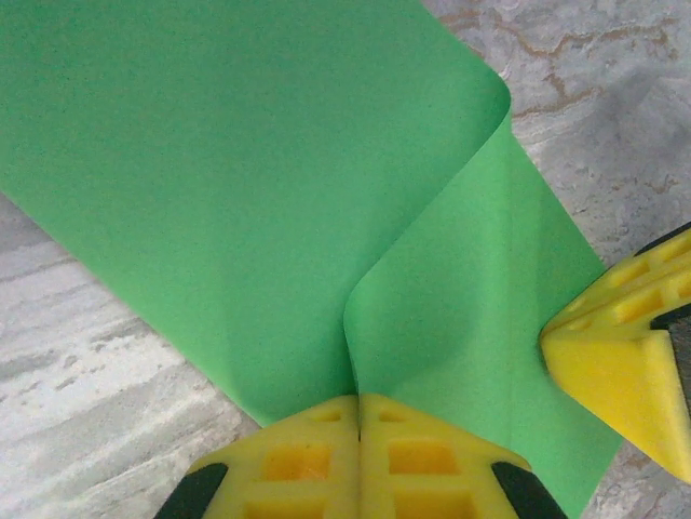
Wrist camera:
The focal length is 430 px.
Question: What is the depth value of the sheet at (238, 174), in cm? Just the number.
Answer: 8.8

Question: Relative to my fingertips, how far to the side is the sheet at (238, 174), in cm? Just the number. Count right as positive.
Answer: -2.5

